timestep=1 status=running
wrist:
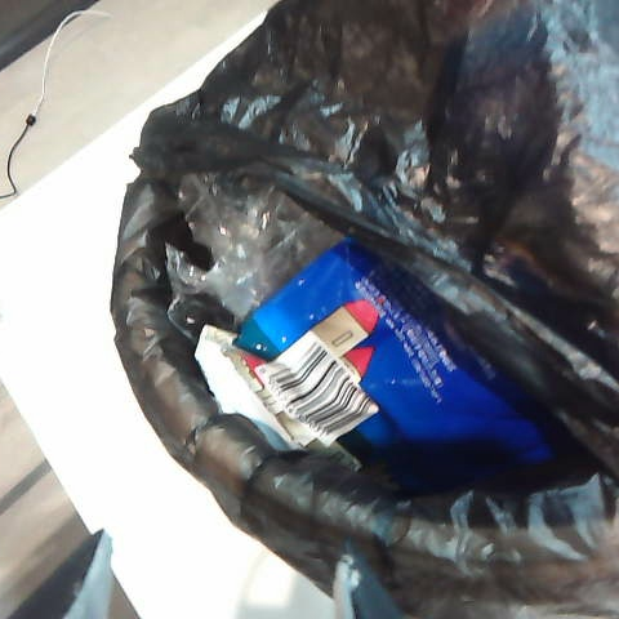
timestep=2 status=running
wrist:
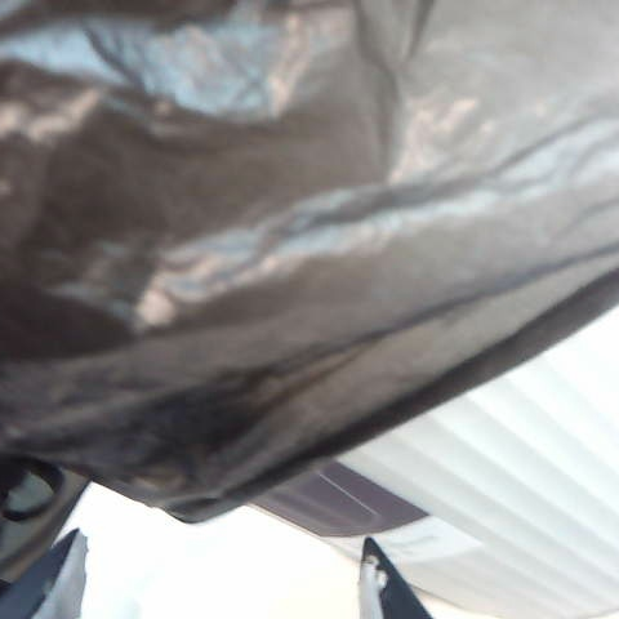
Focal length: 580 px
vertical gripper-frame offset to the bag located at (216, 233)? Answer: up by 5.3 centimeters
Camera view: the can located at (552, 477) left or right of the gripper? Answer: right
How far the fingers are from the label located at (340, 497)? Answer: 6.3 centimeters
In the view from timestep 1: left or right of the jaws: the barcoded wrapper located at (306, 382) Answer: right
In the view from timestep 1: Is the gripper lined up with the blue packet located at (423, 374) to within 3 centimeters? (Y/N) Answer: N
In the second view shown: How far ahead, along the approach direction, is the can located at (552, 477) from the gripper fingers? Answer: 4.6 centimeters
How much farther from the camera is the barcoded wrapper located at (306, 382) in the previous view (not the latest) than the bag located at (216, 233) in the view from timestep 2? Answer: 11.8 centimeters
